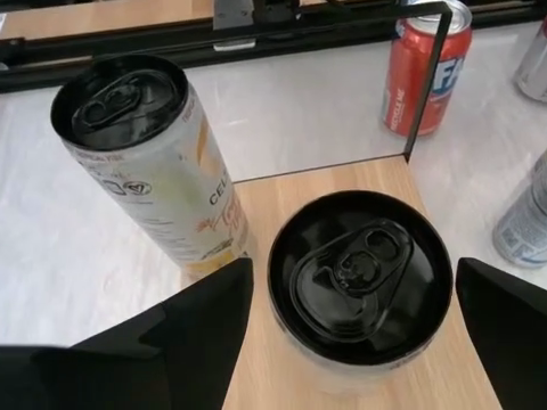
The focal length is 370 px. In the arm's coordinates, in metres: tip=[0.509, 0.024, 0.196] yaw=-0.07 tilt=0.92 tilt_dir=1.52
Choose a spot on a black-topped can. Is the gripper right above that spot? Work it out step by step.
Black-topped can: at (357, 284)
Spot straight below the gripper: (352, 273)
Gap right in the image ≈ 0.001 m
Gap up in the image ≈ -0.004 m
Image right, in the arm's axes = (cos(yaw), sin(yaw)) = (cos(-0.07), sin(-0.07)) = (0.998, -0.070)
Image up, in the arm's axes = (-sin(yaw), cos(yaw)) = (0.070, 0.998)
Move = gap right · image right + gap up · image up = 0.001 · (0.998, -0.070) + (-0.004) · (0.070, 0.998) = (0.001, -0.004) m
Goal = tip + move = (0.509, 0.024) + (0.001, -0.004) = (0.510, 0.020) m
Distance to move = √(0.001² + (-0.004)²) = 0.004 m
Lined up (within 0.02 m)? 0.004 < 0.02, so yes
